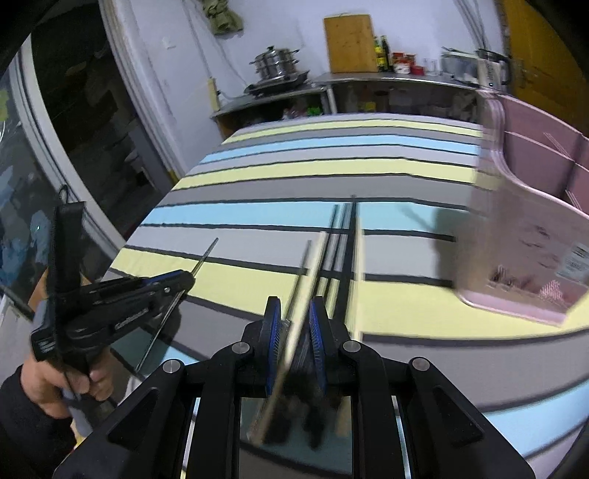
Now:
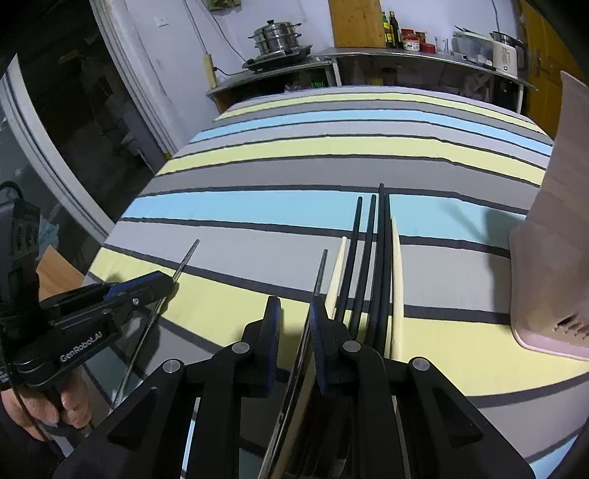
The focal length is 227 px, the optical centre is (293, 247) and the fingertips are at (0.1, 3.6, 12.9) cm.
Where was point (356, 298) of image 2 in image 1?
[330, 270]
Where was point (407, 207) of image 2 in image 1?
[371, 210]
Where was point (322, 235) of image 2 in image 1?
[308, 231]
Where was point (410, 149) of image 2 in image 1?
[380, 168]
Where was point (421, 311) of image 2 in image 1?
[378, 277]
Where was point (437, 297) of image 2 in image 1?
[391, 268]
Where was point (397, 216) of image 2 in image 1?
[362, 216]
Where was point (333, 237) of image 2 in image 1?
[316, 232]
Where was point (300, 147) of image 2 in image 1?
[293, 169]
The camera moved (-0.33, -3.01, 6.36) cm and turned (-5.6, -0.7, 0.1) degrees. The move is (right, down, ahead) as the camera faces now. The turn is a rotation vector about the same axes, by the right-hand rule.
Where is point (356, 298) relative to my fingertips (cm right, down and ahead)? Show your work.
In image 1: (330, 270)
Lens distortion: small
Without the rotation = (330, 270) rotated by (5.6, 0.7, -0.1) degrees = (333, 248)
Shift in y = 248 - 298 = -50 px
Pixels from centre = 248 - 247 = 1 px
Depth = (focal length · move down - pixels from centre · move ahead) / shift = (227 · (-3.01) - 1 · 6.36) / (-50) = (-683.27 - 6.36) / (-50) = -689.63 / (-50) = 13.8 cm
Right of the camera ≈ 4.0 cm
Down from the camera ≈ 3.2 cm
From the fingertips = (right, down, depth) - fingertips = (4.0, 3.2, 13.8) - (0.1, 3.6, 12.9) = (3.9, -0.4, 0.9) cm
Between the fingers? maybe
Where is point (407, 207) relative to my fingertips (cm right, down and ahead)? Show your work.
In image 1: (371, 210)
Lens distortion: too large to triangulate
Depth ≈ 15.9 cm
Right of the camera ≈ 8.9 cm
Down from the camera ≈ -3.1 cm
From the fingertips = (right, down, depth) - fingertips = (8.9, -3.1, 15.9) - (0.1, 3.6, 12.9) = (8.8, -6.7, 3.0) cm
Between the fingers? no
